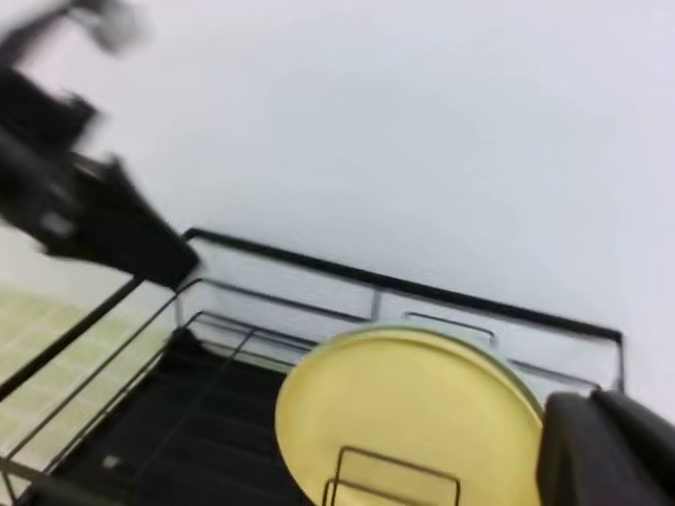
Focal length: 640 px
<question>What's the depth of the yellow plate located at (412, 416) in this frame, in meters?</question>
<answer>~0.452 m.</answer>
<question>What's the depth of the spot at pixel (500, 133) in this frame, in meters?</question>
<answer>~0.493 m.</answer>
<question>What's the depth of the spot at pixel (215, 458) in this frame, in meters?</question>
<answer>~0.542 m.</answer>
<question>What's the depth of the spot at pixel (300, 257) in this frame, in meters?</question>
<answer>~0.609 m.</answer>
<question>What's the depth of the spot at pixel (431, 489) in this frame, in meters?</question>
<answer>~0.467 m.</answer>
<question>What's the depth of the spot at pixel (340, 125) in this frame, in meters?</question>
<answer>~0.534 m.</answer>
